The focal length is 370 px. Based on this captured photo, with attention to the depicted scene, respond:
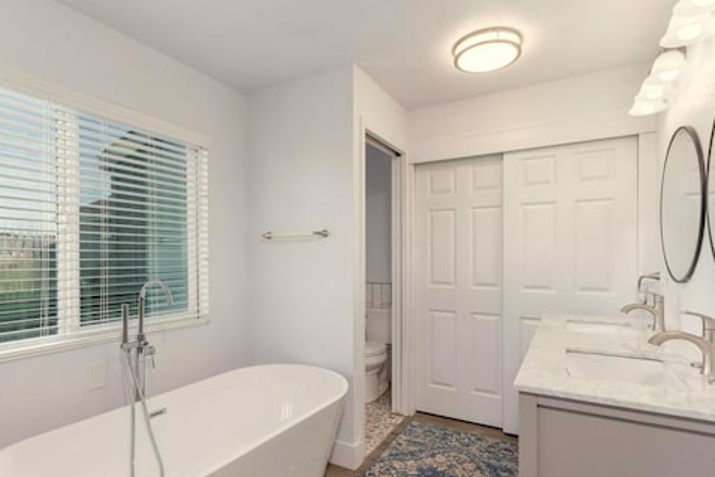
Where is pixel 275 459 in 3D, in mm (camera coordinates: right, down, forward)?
(-338, 917, 1458)

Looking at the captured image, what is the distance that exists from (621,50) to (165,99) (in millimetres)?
2659

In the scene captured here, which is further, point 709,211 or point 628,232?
point 628,232

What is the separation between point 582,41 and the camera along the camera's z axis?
2.19 m

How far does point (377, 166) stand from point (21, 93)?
2849mm

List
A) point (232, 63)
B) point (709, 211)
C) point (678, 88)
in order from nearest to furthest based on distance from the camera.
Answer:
point (709, 211) → point (678, 88) → point (232, 63)

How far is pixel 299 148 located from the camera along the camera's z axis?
2534 millimetres

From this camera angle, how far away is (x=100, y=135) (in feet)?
6.37

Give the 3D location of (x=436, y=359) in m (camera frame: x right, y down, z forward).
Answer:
(0.64, 1.01, 3.02)

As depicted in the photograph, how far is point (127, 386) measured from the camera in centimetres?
189

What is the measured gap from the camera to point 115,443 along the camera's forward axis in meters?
1.60

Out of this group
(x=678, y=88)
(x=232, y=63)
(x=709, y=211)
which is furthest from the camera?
(x=232, y=63)

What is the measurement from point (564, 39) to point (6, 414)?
3.25 m

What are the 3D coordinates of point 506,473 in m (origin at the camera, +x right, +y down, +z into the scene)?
(0.87, 1.39, 2.12)

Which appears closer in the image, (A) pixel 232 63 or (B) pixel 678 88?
(B) pixel 678 88

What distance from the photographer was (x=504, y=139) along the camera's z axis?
9.13ft

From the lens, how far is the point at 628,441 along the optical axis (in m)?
1.12

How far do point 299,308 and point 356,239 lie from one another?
24.2 inches

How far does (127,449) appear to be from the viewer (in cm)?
163

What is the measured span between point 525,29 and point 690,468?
6.63 feet

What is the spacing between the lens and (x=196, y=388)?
2.01 meters

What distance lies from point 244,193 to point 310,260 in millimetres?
754
